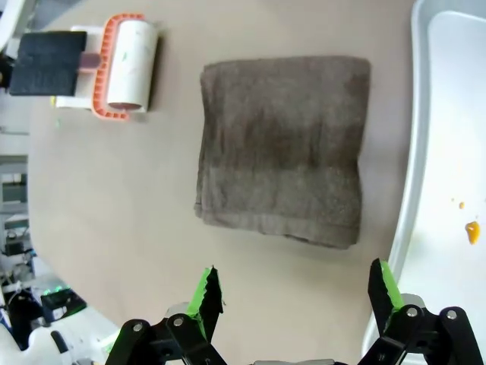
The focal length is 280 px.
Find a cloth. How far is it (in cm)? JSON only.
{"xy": [285, 148], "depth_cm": 22.9}
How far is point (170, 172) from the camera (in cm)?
30.7
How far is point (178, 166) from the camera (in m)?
0.301
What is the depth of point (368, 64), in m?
0.197
